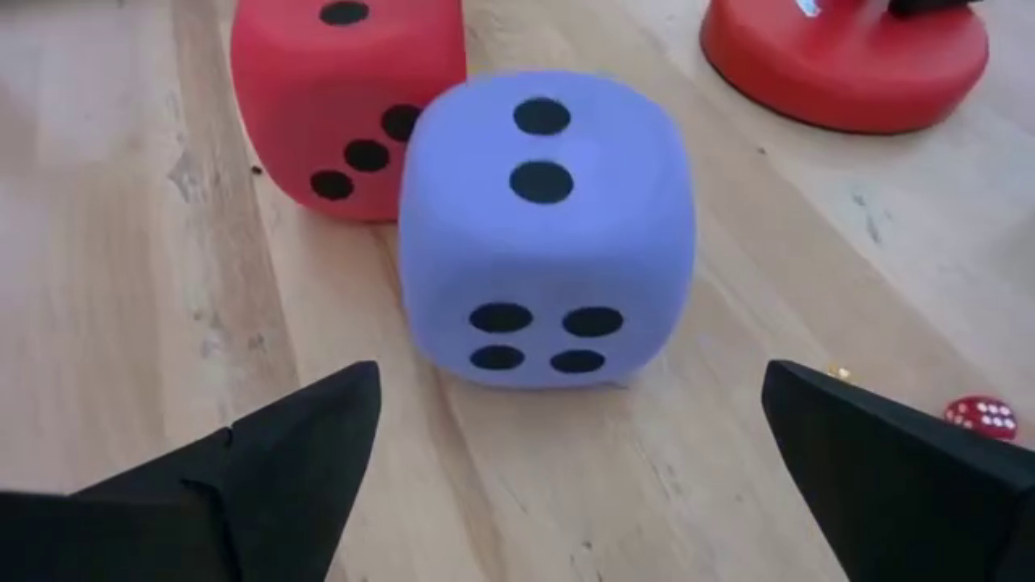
If the image were mirrored left-to-right, which side would the red desk lamp be on relative to the cube at pixel (547, 209), right or left? -> Left.
In this photo, which edge of the red desk lamp faces toward the red die at pixel (343, 63): left or right? -> Left.
If the red die at pixel (343, 63) were dragged vertically to the bottom of the photo, would the bottom-left quarter contain it? -> Yes.
When handing tools across in bottom-to-top image order, which of the red die at pixel (343, 63) or the cube at pixel (547, 209) passes over last? -> The red die.
If the image is revealed gradually from the bottom up, which of the red desk lamp or the cube at pixel (547, 209) appears last? -> The red desk lamp.
